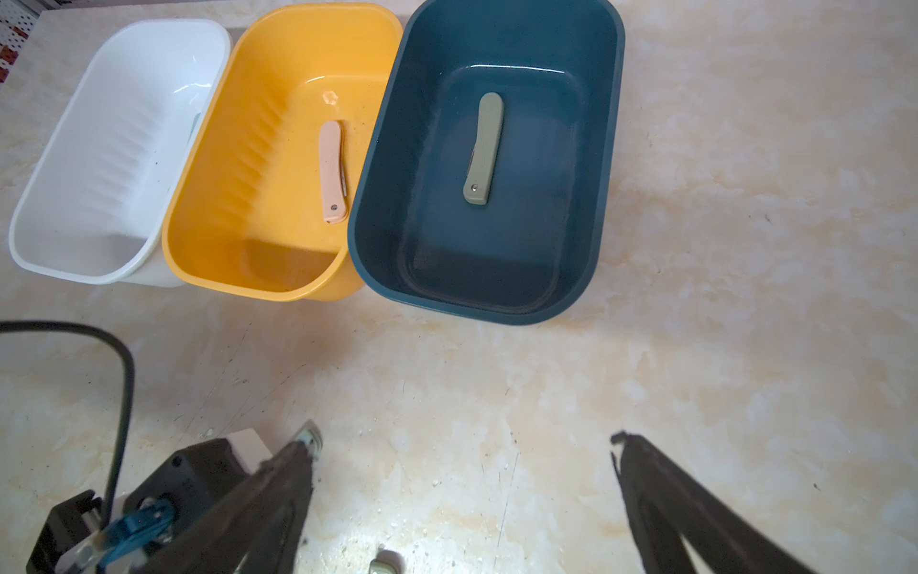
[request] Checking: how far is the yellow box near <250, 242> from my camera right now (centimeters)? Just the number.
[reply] 31
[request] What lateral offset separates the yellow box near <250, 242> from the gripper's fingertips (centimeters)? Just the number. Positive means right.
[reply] -21
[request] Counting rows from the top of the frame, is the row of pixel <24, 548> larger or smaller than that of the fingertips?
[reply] larger
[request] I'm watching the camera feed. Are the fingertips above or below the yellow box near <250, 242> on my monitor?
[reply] below
